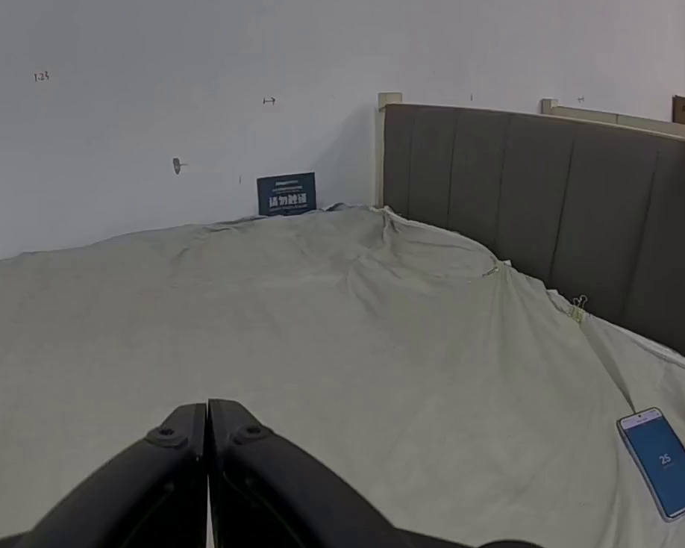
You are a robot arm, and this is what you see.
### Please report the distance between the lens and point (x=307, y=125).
45.5 inches

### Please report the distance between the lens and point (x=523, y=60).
56.5 inches

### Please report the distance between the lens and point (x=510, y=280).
28.6 inches

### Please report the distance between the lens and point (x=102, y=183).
37.7 inches

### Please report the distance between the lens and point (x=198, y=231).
40.6 inches

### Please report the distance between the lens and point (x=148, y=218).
41.2 inches

